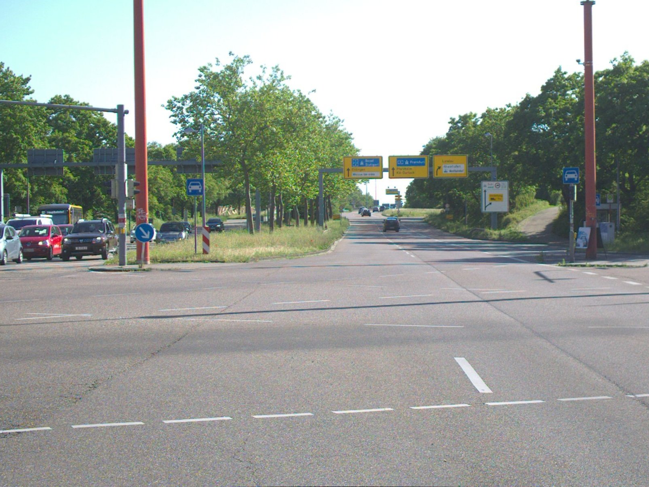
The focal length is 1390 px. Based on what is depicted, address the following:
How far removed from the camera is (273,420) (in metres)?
11.0

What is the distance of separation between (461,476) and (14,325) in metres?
12.6

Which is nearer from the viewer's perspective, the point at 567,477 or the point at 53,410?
the point at 567,477

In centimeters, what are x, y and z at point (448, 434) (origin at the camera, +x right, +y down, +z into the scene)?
(93, 141, 1037)

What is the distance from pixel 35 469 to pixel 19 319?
12.6 metres

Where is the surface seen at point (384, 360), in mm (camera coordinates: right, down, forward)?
(672, 1291, 15451)

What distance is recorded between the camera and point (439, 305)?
25.0m

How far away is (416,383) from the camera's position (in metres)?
13.3

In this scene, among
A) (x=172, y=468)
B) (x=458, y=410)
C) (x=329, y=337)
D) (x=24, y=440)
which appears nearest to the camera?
(x=172, y=468)

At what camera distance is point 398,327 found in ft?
65.3

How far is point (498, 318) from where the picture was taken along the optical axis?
2154 cm

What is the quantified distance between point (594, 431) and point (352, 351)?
246 inches

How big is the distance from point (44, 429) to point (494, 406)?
374 centimetres

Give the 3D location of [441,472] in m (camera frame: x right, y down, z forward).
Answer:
(0.73, 1.42, 8.71)

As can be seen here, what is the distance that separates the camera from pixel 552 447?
971 cm

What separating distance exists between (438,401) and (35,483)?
4525 millimetres

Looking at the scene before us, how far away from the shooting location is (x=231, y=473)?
8.79 m

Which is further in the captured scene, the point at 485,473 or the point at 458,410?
the point at 458,410

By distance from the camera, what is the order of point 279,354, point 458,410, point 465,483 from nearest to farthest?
point 465,483, point 458,410, point 279,354

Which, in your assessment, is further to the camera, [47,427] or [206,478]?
[47,427]

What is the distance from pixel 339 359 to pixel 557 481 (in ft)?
23.9

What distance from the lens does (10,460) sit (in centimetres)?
912

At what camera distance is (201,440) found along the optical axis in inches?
393
